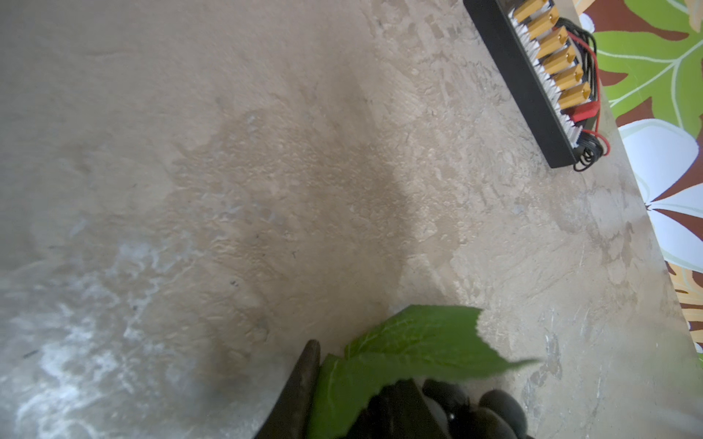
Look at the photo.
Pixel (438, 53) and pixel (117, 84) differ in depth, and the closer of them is pixel (117, 84).
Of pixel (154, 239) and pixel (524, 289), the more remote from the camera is pixel (524, 289).
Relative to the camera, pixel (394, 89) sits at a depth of 13.2 centimetres.
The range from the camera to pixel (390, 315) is 12.3 centimetres.
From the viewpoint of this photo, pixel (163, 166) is 8.5 centimetres away.
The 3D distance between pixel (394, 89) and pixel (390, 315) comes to 11.0 centimetres.
